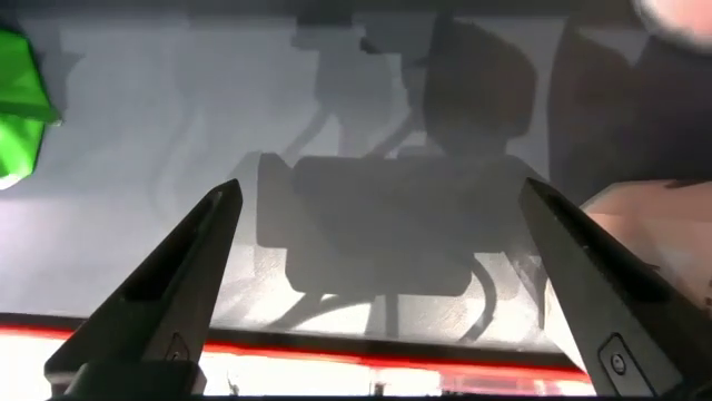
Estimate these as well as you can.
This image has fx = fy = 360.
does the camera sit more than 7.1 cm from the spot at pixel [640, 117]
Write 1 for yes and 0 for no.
1
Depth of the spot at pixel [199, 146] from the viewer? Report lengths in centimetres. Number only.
15.7
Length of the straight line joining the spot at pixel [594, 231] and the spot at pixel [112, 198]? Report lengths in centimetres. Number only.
18.3
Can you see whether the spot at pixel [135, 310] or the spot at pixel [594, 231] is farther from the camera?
spot at pixel [594, 231]
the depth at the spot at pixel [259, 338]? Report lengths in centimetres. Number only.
16.4
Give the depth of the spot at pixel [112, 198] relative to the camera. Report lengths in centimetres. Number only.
16.1
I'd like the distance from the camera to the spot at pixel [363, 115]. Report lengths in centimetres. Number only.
15.3
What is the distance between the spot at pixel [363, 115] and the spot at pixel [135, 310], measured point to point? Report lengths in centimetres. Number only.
11.0
